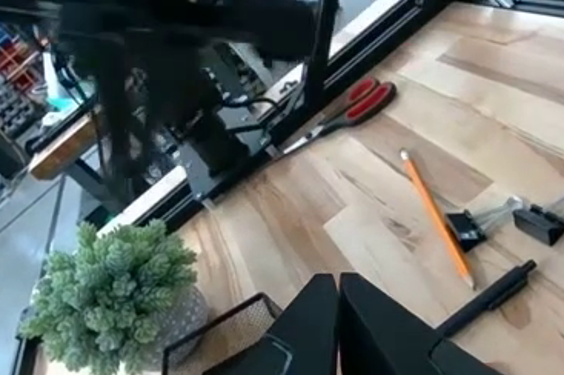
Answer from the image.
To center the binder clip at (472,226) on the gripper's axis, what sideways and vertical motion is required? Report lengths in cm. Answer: right: 12.0 cm, down: 8.3 cm
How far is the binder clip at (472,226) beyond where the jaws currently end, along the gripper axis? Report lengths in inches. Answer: 10.1 in
